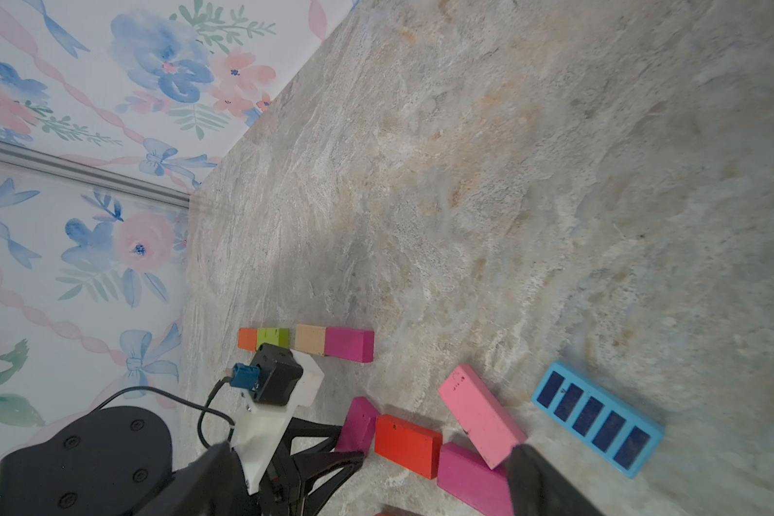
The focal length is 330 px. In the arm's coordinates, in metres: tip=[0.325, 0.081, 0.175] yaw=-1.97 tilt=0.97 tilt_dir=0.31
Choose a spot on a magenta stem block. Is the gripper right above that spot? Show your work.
Magenta stem block: pixel (349, 344)
Where the gripper would land: (549, 406)
Error right in the image ≈ -0.184 m
Error up in the image ≈ 0.037 m
Image right, in the arm's axes = (cos(yaw), sin(yaw)) = (cos(-1.97), sin(-1.97)) = (-0.389, -0.921)
Image up, in the arm's axes = (-sin(yaw), cos(yaw)) = (0.921, -0.389)
Move = error right · image right + error up · image up = -0.184 · (-0.389, -0.921) + 0.037 · (0.921, -0.389) = (0.106, 0.155) m
New position = tip + move = (0.325, 0.081) + (0.106, 0.155) = (0.431, 0.236) m
Length of the move = √(0.106² + 0.155²) = 0.188 m
Lined up (within 0.02 m)? 0.188 ≥ 0.02, so no
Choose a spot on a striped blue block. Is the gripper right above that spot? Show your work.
Striped blue block: pixel (622, 435)
Where the gripper would land: (549, 406)
Error right in the image ≈ 0.036 m
Error up in the image ≈ -0.011 m
Image right, in the arm's axes = (cos(yaw), sin(yaw)) = (cos(-1.97), sin(-1.97)) = (-0.389, -0.921)
Image up, in the arm's axes = (-sin(yaw), cos(yaw)) = (0.921, -0.389)
Move = error right · image right + error up · image up = 0.036 · (-0.389, -0.921) + (-0.011) · (0.921, -0.389) = (-0.024, -0.029) m
New position = tip + move = (0.325, 0.081) + (-0.024, -0.029) = (0.301, 0.052) m
Length of the move = √((-0.024)² + (-0.029)²) = 0.038 m
Lined up (within 0.02 m)? 0.038 ≥ 0.02, so no
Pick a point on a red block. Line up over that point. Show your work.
Red block: pixel (408, 443)
Where the gripper would land: (549, 406)
Error right in the image ≈ -0.112 m
Error up in the image ≈ -0.038 m
Image right, in the arm's axes = (cos(yaw), sin(yaw)) = (cos(-1.97), sin(-1.97)) = (-0.389, -0.921)
Image up, in the arm's axes = (-sin(yaw), cos(yaw)) = (0.921, -0.389)
Move = error right · image right + error up · image up = -0.112 · (-0.389, -0.921) + (-0.038) · (0.921, -0.389) = (0.009, 0.118) m
New position = tip + move = (0.325, 0.081) + (0.009, 0.118) = (0.334, 0.199) m
Length of the move = √(0.009² + 0.118²) = 0.118 m
Lined up already (within 0.02 m)? 0.118 ≥ 0.02, so no
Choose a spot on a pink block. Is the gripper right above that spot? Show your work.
Pink block: pixel (466, 479)
Where the gripper would land: (549, 406)
Error right in the image ≈ -0.060 m
Error up in the image ≈ -0.053 m
Image right, in the arm's axes = (cos(yaw), sin(yaw)) = (cos(-1.97), sin(-1.97)) = (-0.389, -0.921)
Image up, in the arm's axes = (-sin(yaw), cos(yaw)) = (0.921, -0.389)
Move = error right · image right + error up · image up = -0.060 · (-0.389, -0.921) + (-0.053) · (0.921, -0.389) = (-0.025, 0.076) m
New position = tip + move = (0.325, 0.081) + (-0.025, 0.076) = (0.300, 0.157) m
Length of the move = √((-0.025)² + 0.076²) = 0.080 m
Lined up (within 0.02 m)? 0.080 ≥ 0.02, so no
